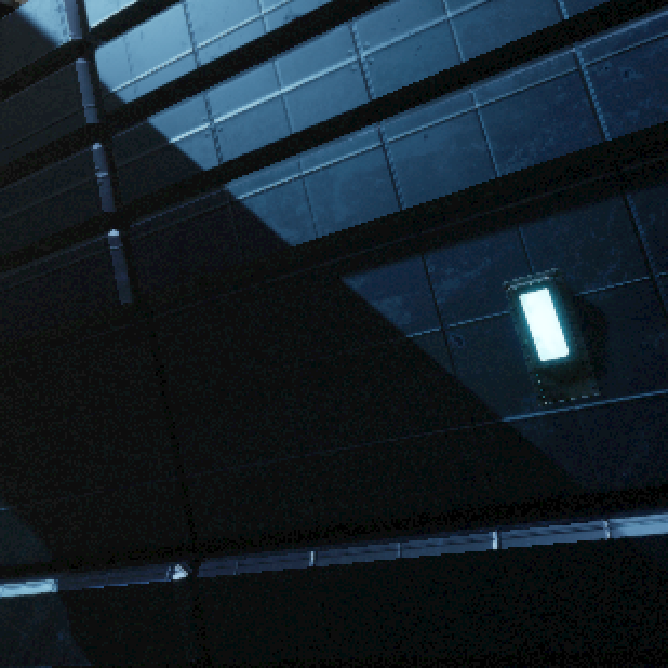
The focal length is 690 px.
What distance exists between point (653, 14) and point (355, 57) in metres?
2.15

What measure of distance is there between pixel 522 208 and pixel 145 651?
16.7ft

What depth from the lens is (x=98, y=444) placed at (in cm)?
704

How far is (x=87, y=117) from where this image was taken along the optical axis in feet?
21.7

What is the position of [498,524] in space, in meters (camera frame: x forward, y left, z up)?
(5.49, -1.19, -1.35)

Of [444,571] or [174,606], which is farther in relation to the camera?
[174,606]

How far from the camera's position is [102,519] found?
23.2 feet

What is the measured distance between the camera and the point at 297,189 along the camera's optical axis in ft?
18.6

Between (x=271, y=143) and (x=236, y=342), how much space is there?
1.81 m

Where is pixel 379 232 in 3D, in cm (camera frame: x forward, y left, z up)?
(555, -36, 85)

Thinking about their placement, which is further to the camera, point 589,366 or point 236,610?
point 236,610

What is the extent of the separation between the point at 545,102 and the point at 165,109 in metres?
3.48

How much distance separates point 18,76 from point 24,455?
161 inches

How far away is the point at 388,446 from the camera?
5732 millimetres

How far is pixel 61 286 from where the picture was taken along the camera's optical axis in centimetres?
685

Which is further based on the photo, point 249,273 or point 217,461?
point 217,461

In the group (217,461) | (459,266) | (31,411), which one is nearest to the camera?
(459,266)

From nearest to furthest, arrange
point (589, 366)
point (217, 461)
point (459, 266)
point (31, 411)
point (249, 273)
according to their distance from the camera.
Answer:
point (589, 366) < point (459, 266) < point (249, 273) < point (217, 461) < point (31, 411)

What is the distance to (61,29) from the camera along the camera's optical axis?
6670mm

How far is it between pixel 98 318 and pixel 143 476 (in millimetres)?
1576

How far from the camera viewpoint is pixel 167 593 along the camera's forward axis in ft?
21.3

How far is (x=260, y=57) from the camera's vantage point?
5.92 m

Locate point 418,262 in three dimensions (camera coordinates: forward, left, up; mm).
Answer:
(5500, -655, 597)
